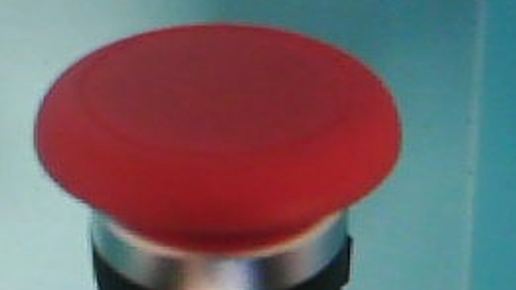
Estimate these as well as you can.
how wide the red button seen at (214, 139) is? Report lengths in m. roughly 0.041 m
